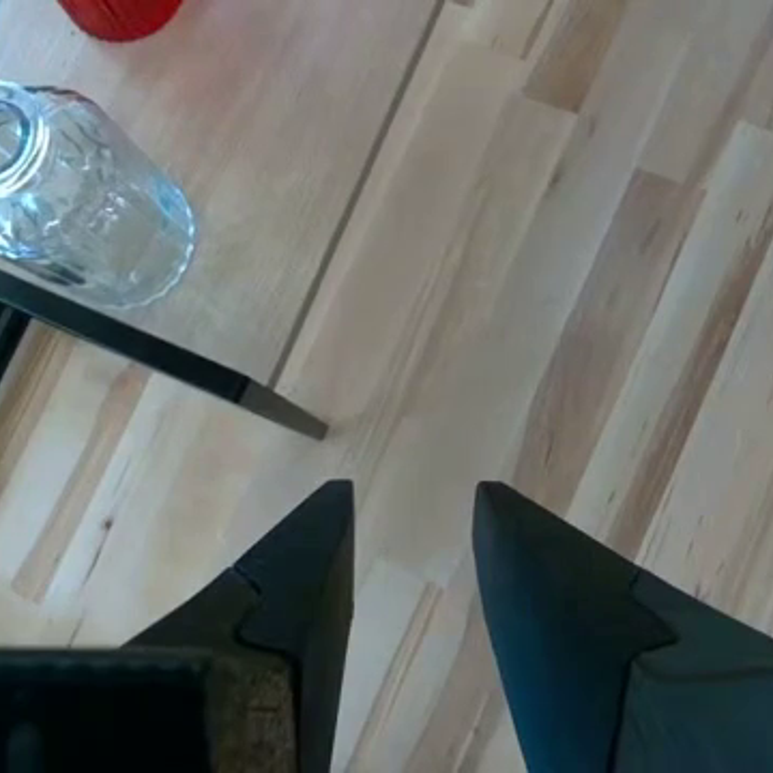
How far do I shift left or right to line up with the black metal bar at 76,318? Roughly is fine.
117mm to the left.
How far must you still advance to be level with the black metal bar at 76,318? Roughly is fine.
158mm.
